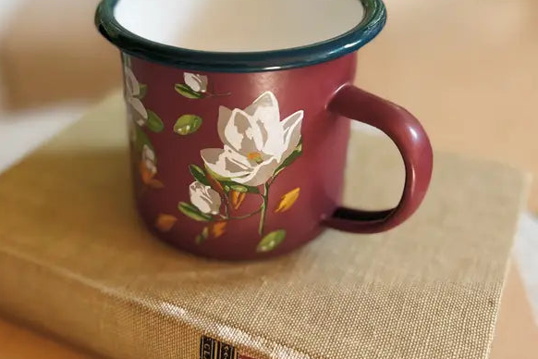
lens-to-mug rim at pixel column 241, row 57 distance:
34.1 centimetres
